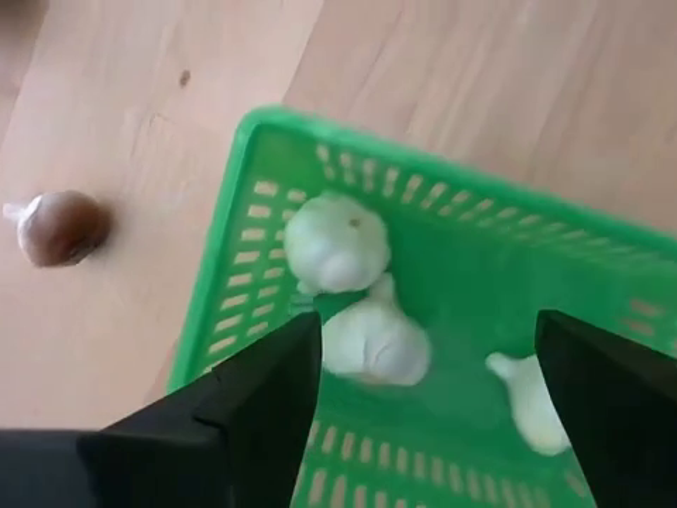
Query: Hand placement for shoving the brown mushroom away from the gripper: left or right side of it, from the camera's view?
Result: right
Query: To push the brown mushroom off the farther of the photo's left and right edges, which side of it do I poke, left or right?
Result: left
